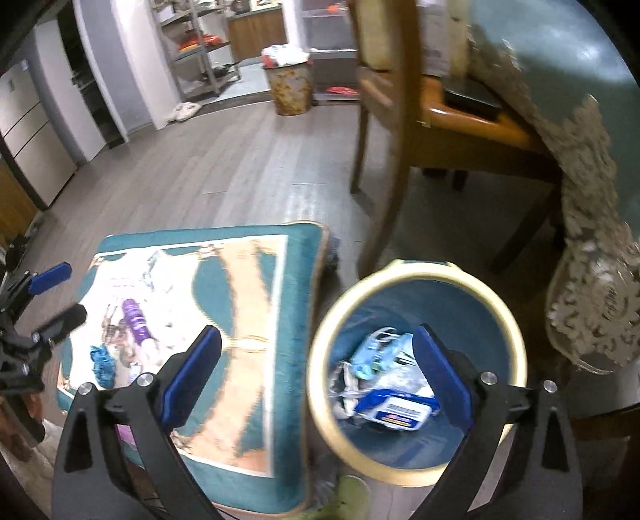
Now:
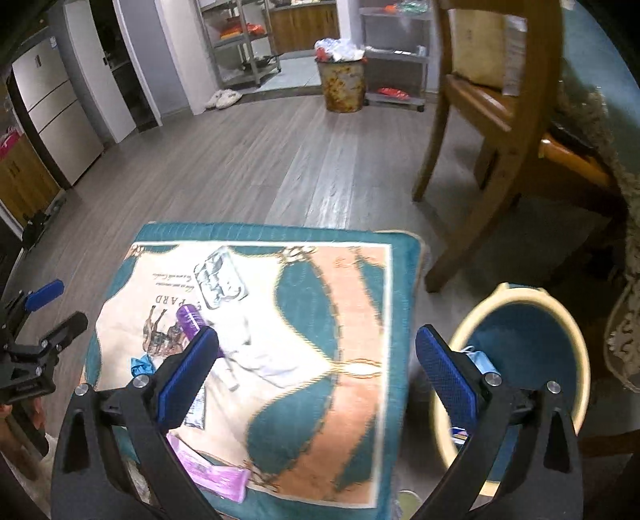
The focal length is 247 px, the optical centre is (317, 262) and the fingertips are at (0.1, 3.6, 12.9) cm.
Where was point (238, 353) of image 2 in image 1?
[162, 334]
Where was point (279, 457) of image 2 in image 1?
[191, 422]
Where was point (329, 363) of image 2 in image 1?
[227, 340]
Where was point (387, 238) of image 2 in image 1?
[284, 229]
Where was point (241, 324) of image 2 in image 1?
[166, 311]
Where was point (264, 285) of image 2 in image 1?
[185, 278]
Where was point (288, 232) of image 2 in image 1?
[205, 233]
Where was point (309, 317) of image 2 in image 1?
[215, 301]
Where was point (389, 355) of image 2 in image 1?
[276, 332]
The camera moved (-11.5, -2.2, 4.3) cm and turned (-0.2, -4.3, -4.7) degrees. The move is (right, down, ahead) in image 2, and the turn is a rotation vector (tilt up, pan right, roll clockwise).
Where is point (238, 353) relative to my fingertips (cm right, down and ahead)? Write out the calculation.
Match in image 1: (162, 334)
Lens distortion: too large to triangulate
Depth by eye ≈ 27.5 cm
Right of the camera ≈ -9.7 cm
Down from the camera ≈ 11.1 cm
Offset = (right, down, depth) − fingertips = (-9.7, 11.1, 27.5) − (0.1, 3.6, 12.9) = (-9.8, 7.5, 14.6) cm
Between the fingers? no
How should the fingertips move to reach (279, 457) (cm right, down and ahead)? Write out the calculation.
Match in image 1: (191, 422)
Lens distortion: too large to triangulate
Depth by eye ≈ 20.1 cm
Right of the camera ≈ -4.2 cm
Down from the camera ≈ 21.1 cm
Offset = (right, down, depth) − fingertips = (-4.2, 21.1, 20.1) − (0.1, 3.6, 12.9) = (-4.3, 17.5, 7.2) cm
Between the fingers? no
